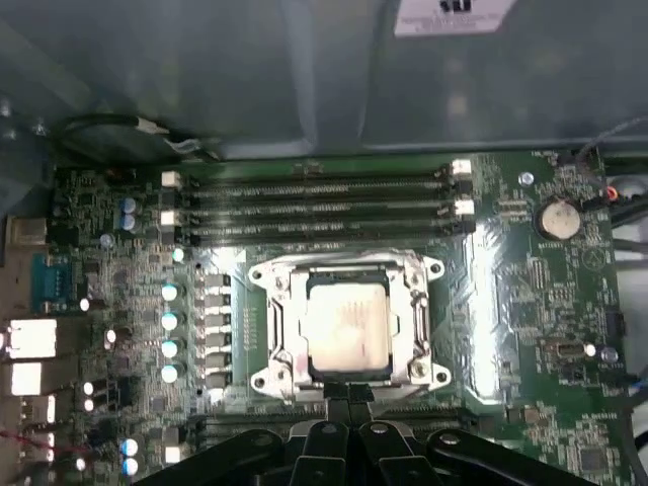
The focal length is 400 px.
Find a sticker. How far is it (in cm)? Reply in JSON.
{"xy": [421, 17], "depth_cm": 11.3}
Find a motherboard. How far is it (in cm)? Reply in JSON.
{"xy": [447, 280], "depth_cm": 21.4}
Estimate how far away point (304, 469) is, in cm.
9.0
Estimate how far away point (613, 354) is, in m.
0.206
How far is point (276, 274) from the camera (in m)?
0.213
